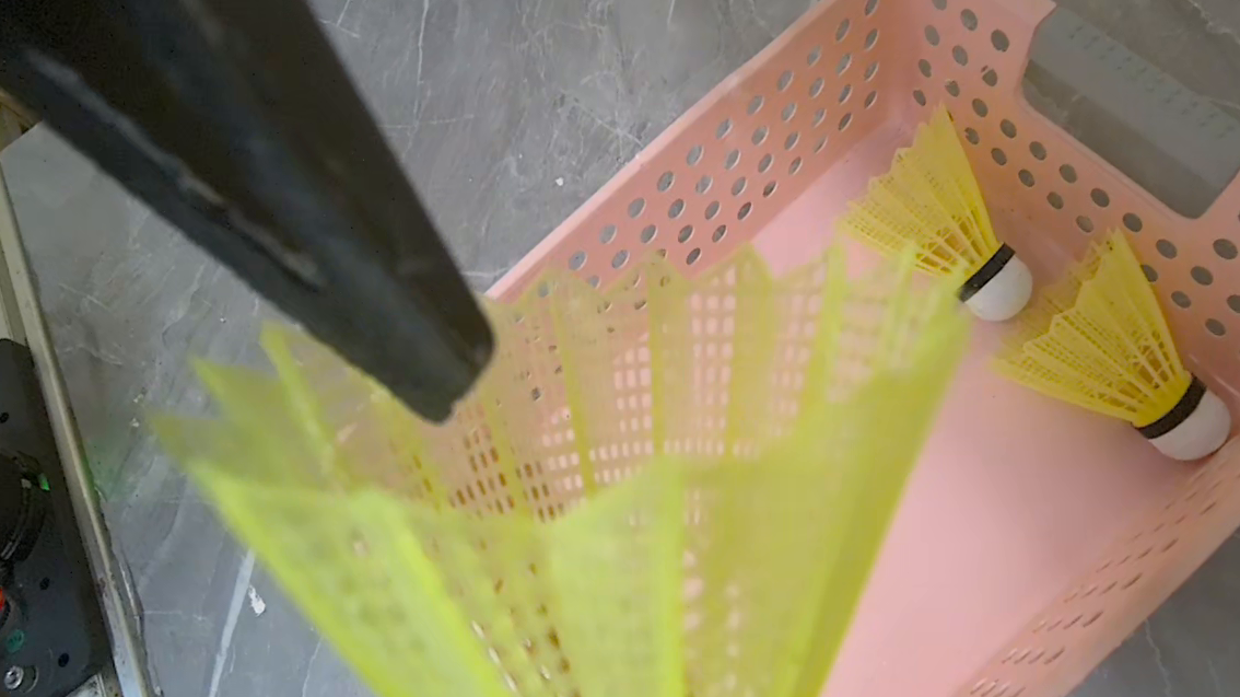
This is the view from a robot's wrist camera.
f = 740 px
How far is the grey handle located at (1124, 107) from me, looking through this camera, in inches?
About 10.0 inches.
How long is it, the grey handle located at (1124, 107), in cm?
It's about 7.8 centimetres long.
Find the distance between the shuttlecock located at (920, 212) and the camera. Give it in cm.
The depth is 29.0 centimetres.
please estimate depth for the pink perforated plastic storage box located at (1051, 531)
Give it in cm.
About 28.6 centimetres from the camera.
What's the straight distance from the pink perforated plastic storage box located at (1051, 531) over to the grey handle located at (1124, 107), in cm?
Straight line: 14.3 centimetres.
